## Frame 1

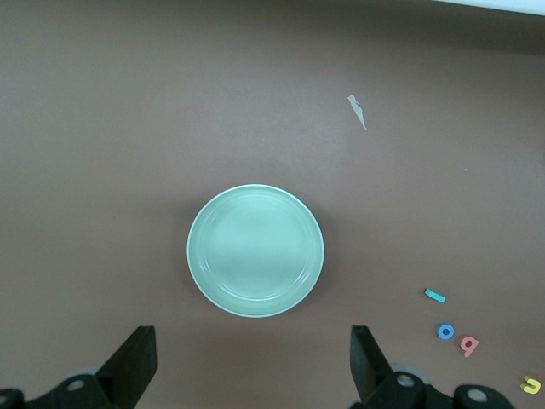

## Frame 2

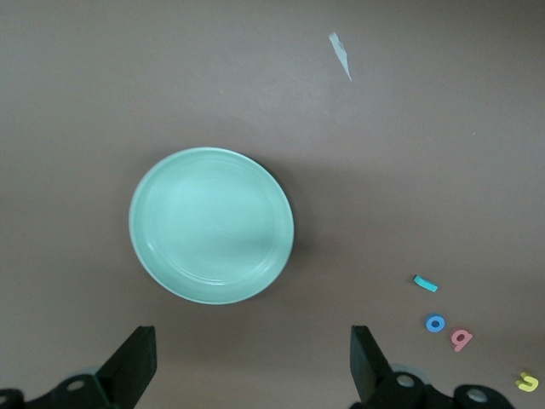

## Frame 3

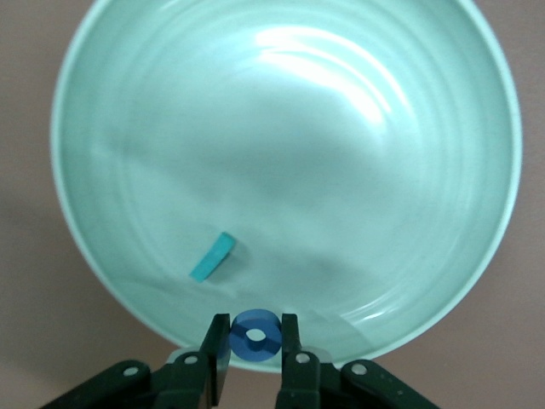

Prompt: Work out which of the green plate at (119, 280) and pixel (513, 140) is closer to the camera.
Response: In the comparison between the green plate at (119, 280) and pixel (513, 140), the closer to the camera is pixel (513, 140).

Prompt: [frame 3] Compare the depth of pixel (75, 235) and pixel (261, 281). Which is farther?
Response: Between pixel (75, 235) and pixel (261, 281), the object deeper in the scene is pixel (261, 281).

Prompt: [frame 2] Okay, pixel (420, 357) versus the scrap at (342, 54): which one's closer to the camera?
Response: Between pixel (420, 357) and the scrap at (342, 54), the lens is nearest to the scrap at (342, 54).

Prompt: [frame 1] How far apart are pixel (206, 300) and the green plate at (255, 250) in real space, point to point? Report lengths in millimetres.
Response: Measured point to point, pixel (206, 300) and the green plate at (255, 250) are 112 millimetres apart.

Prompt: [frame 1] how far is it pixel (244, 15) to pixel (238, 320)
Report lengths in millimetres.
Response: Pixel (244, 15) and pixel (238, 320) are 451 millimetres apart.

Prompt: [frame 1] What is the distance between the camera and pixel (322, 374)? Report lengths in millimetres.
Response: The estimated depth of pixel (322, 374) from the camera is 530 millimetres.

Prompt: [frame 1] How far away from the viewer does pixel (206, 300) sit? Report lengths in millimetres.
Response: Pixel (206, 300) lies at roughly 515 millimetres from the camera.

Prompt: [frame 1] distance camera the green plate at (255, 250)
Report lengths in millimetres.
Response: The distance from the camera to the green plate at (255, 250) is 500 millimetres.

